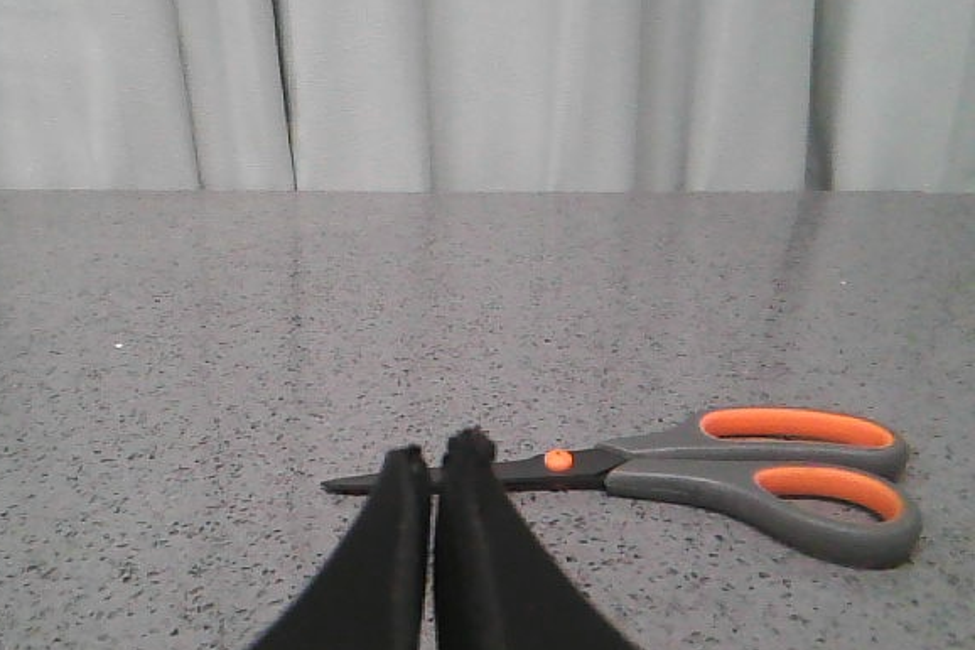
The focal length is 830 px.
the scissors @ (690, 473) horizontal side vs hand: Right.
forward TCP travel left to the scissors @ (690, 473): 0.139 m.
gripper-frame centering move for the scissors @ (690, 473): Right by 0.087 m; down by 0.089 m.
